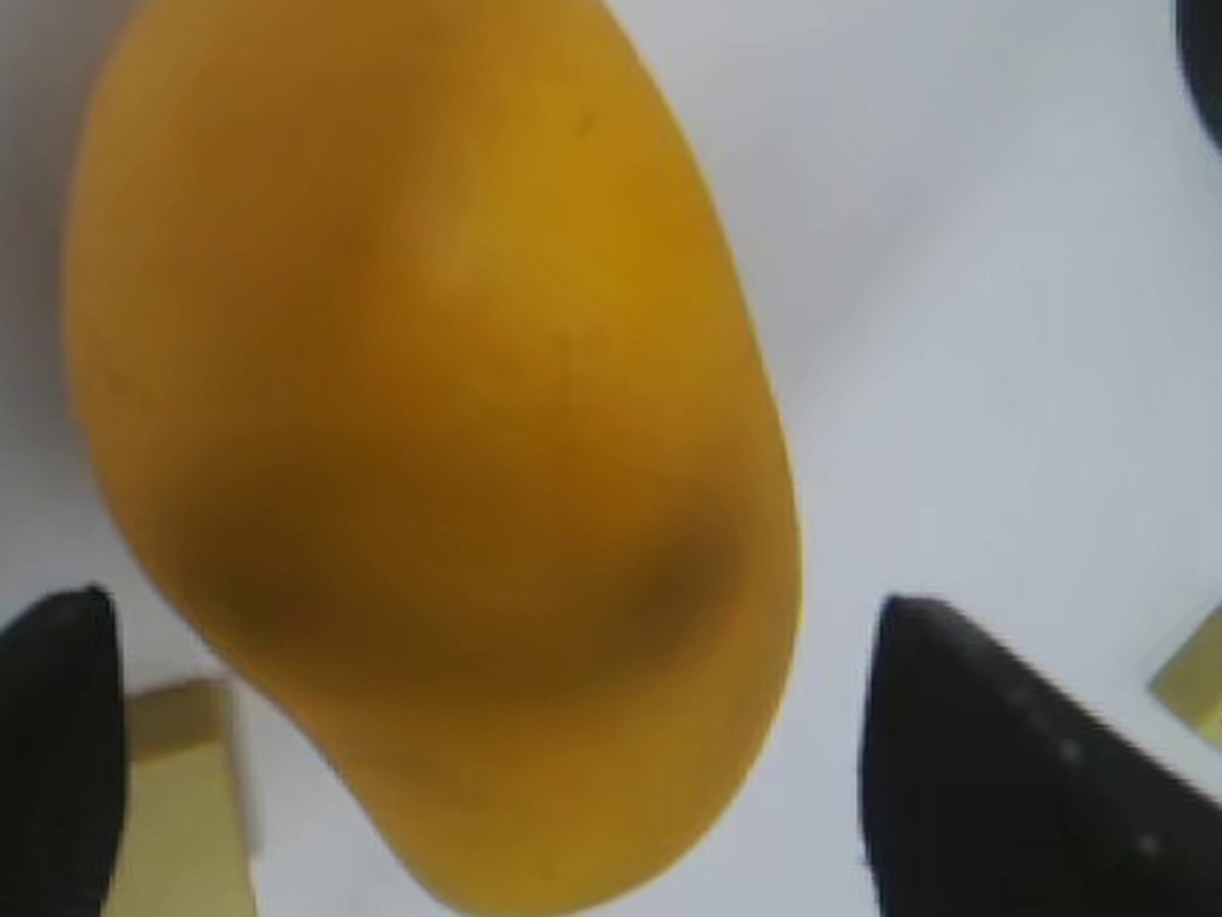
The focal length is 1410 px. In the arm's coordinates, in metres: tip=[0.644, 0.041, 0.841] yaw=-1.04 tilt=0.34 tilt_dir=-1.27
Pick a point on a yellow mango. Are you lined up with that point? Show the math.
Yellow mango: pixel (432, 421)
Going straight down, the gripper lands at: (473, 669)
Gap right in the picture ≈ -0.004 m
Gap up in the picture ≈ 0.025 m
Picture right, in the arm's axes = (cos(yaw), sin(yaw)) = (cos(-1.04), sin(-1.04)) = (0.506, -0.862)
Picture up, in the arm's axes = (-sin(yaw), cos(yaw)) = (0.862, 0.506)
Move = gap right · picture right + gap up · picture up = -0.004 · (0.506, -0.862) + 0.025 · (0.862, 0.506) = (0.020, 0.016) m
Goal = tip + move = (0.644, 0.041) + (0.020, 0.016) = (0.664, 0.057) m
Length of the move = √(0.020² + 0.016²) = 0.026 m
Lined up (within 0.02 m)? 0.026 ≥ 0.02, so no
